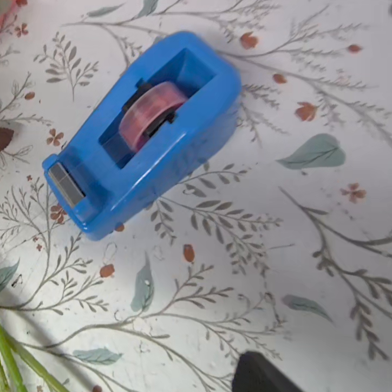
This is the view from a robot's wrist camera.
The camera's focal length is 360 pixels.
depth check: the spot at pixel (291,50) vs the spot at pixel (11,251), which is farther spot at pixel (291,50)
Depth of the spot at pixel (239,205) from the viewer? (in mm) 236
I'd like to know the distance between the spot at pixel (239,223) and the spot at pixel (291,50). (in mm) 110
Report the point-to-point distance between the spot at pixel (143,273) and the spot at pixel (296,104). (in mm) 133
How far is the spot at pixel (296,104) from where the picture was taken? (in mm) 251
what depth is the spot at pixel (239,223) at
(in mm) 234
